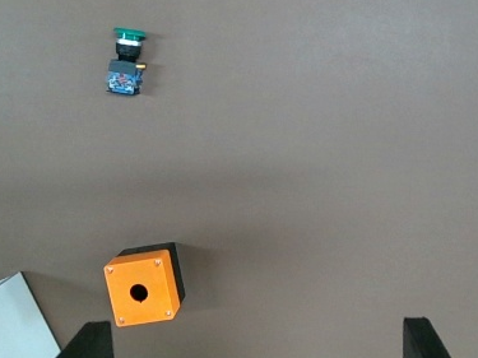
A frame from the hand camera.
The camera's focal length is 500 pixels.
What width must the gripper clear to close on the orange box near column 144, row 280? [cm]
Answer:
8.8cm, roughly.
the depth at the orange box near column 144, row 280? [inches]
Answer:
23.0in.
